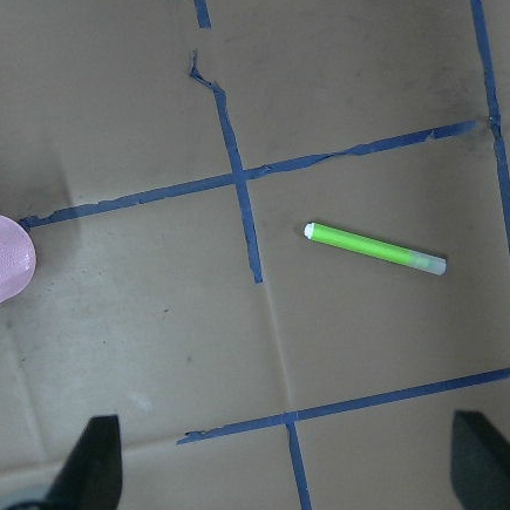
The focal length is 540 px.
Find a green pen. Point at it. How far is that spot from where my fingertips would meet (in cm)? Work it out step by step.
Where the fingertips would meet: pixel (284, 428), depth: about 16.0 cm
Green pen: pixel (319, 233), depth: about 49.5 cm
Ahead = object depth - fingertip depth = 49.5 - 16.0 = 33.5 cm
Right of the fingertips: about 5.5 cm
Down from the fingertips: about -5.2 cm
Total distance = sqrt(ahead^2 + right^2 + down^2) = sqrt(33.5^2 + 5.5^2 + (-5.2)^2) = 34.3 cm
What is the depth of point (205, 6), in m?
0.481
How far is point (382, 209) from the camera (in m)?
0.504
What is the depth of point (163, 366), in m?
0.523
